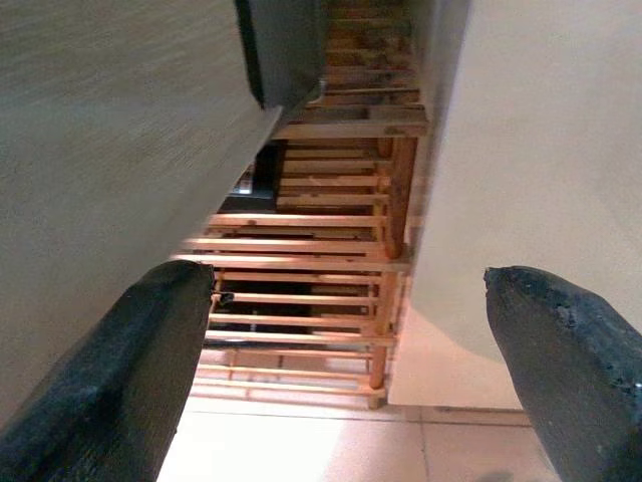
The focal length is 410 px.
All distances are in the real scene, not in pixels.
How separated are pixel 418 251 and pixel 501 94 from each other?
0.179 metres

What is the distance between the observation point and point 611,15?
0.247m

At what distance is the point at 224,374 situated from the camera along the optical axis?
0.834m

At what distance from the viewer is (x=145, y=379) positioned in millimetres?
65

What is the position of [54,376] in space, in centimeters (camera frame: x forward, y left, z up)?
(6.0, 4.0, -2.1)

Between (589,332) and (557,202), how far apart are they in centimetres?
33.2

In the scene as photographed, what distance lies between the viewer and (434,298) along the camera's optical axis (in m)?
0.485

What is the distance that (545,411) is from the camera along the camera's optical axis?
0.078m

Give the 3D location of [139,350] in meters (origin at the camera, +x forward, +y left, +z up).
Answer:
(0.064, 0.029, -0.018)

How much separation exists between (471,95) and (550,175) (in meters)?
0.103

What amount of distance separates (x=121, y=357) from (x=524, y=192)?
35.7cm

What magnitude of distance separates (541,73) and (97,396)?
0.315m

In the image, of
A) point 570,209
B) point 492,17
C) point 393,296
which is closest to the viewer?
point 492,17

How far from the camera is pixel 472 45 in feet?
0.883

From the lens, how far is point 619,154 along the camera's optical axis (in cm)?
31.5

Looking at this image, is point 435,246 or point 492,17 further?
point 435,246

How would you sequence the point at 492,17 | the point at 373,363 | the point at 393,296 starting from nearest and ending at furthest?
1. the point at 492,17
2. the point at 393,296
3. the point at 373,363

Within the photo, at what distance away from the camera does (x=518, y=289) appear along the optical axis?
86 millimetres

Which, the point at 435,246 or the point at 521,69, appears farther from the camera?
the point at 435,246

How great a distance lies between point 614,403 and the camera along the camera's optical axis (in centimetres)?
6.0

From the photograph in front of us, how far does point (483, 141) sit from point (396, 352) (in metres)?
0.383

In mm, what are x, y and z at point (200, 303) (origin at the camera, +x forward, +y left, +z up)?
(93, 28, -15)

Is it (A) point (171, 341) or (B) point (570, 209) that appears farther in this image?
(B) point (570, 209)
